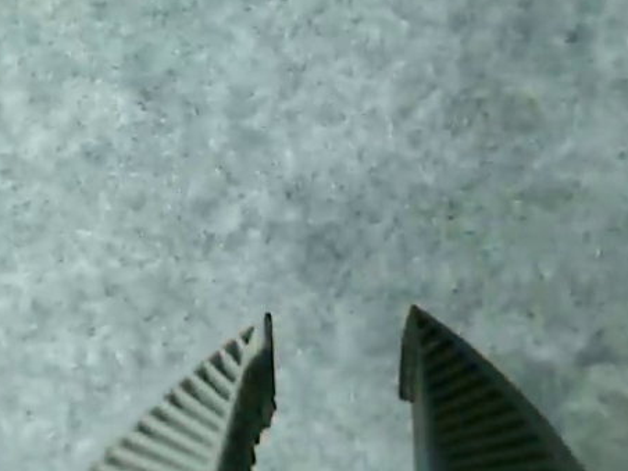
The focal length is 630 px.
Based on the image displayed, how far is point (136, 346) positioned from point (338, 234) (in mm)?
50

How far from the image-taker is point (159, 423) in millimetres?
95

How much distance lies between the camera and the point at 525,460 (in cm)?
8.6

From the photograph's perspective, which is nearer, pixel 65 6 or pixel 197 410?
pixel 197 410

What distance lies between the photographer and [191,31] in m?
0.141

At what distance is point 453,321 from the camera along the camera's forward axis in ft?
0.451

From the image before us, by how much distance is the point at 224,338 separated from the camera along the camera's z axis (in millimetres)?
136

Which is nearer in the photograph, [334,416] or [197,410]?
[197,410]

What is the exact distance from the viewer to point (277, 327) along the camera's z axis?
0.451 feet

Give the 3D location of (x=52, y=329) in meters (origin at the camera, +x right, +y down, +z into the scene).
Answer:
(-0.057, 0.021, 0.140)

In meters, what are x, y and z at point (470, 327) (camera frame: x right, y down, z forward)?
(0.034, 0.020, 0.137)

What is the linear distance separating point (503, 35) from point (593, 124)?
0.028m

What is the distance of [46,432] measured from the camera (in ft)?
0.461

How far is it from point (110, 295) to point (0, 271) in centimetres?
2.5

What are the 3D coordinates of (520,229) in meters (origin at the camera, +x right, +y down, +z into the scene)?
(0.046, -0.001, 0.139)

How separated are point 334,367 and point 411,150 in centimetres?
5.1

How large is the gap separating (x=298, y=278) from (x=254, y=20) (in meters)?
0.058

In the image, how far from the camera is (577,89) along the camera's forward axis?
14.0cm

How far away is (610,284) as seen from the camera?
0.451ft

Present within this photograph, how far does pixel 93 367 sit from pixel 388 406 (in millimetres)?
65
